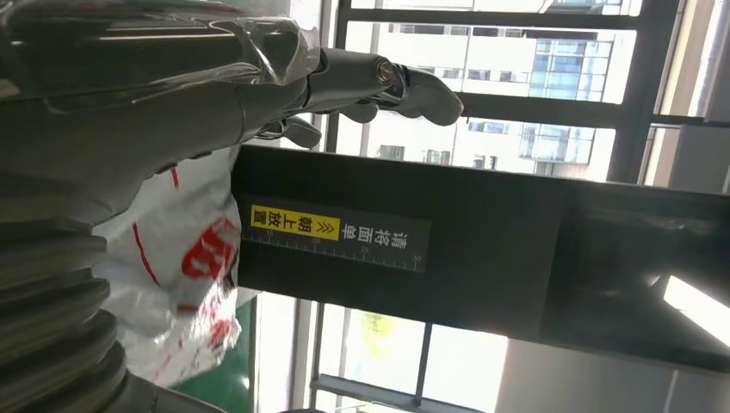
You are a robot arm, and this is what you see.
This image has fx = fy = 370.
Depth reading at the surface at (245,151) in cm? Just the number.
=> 34.8
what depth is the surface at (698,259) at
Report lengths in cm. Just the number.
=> 27.6
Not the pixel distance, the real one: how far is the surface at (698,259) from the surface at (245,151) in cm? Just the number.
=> 38.1
